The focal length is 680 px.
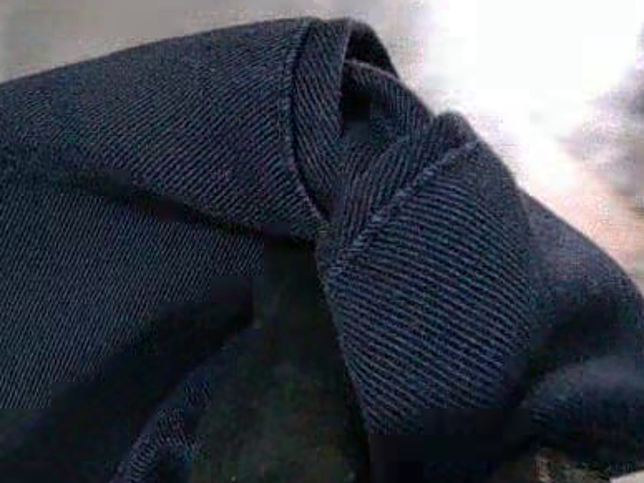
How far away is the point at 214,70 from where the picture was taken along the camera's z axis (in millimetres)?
79

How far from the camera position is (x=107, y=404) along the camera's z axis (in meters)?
0.094

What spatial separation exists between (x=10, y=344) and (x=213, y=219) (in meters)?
0.035

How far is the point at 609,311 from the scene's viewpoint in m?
0.066

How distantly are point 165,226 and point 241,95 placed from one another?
0.079 feet

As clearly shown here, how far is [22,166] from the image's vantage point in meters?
0.095

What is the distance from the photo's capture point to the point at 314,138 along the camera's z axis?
0.237 feet

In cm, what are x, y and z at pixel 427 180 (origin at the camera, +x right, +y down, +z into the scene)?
(0.9, -0.5, 5.9)

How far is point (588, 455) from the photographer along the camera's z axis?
63mm

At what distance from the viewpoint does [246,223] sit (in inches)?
3.16

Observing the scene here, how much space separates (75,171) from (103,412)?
0.033 metres

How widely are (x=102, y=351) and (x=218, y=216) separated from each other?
2.8 cm

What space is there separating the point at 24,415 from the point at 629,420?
77 millimetres

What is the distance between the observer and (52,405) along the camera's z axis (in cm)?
9.4

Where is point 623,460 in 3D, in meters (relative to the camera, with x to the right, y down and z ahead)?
(0.030, 0.022, 0.068)

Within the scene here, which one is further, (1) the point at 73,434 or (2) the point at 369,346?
(1) the point at 73,434

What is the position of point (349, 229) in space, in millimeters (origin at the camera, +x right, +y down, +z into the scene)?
(2, -1, 60)

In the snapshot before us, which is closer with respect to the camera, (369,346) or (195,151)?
(369,346)

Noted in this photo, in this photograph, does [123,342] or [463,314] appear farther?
[123,342]

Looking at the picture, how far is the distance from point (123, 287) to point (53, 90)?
0.094 feet

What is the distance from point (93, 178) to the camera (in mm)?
88
